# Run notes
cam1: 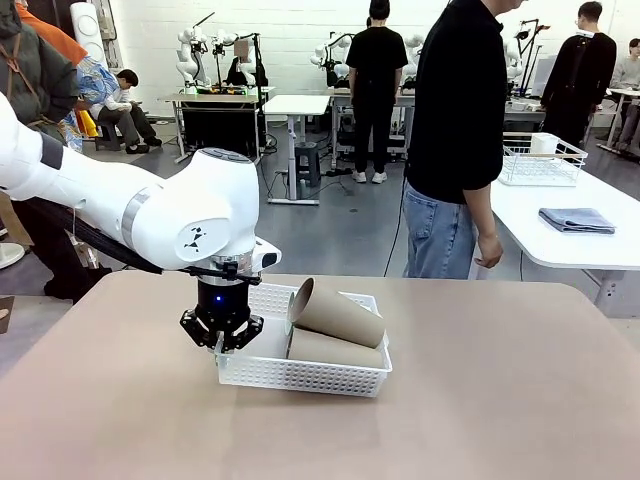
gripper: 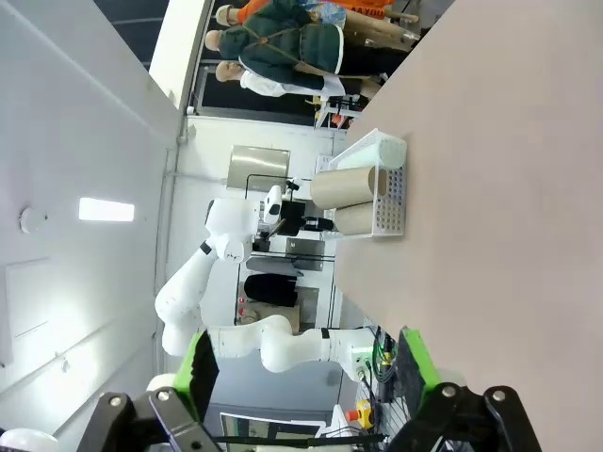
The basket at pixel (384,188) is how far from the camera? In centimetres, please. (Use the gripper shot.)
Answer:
Approximately 62 cm.
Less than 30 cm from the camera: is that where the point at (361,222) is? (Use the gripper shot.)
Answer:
Nope.
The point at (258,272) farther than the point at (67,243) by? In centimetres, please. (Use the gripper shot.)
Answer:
Approximately 224 cm.
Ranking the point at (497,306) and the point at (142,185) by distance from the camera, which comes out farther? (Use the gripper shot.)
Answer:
The point at (142,185).
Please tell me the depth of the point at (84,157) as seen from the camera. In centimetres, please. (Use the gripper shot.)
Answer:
Approximately 215 cm.
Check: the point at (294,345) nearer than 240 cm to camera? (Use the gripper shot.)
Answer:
Yep.
